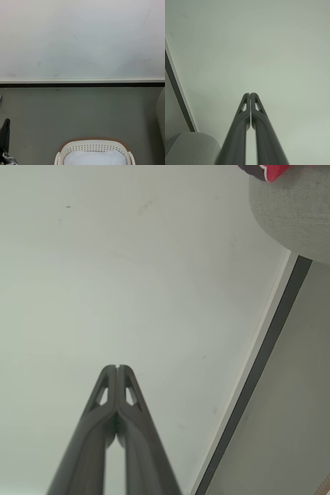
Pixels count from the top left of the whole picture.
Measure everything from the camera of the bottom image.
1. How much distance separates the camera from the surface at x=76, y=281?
Approx. 588 millimeters
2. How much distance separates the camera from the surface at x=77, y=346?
Approx. 655 millimeters
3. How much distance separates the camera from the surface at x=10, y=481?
Approx. 809 millimeters
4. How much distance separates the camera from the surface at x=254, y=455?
Approx. 797 millimeters
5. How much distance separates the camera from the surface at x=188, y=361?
Approx. 752 millimeters
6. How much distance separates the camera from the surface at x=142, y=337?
Approx. 687 millimeters
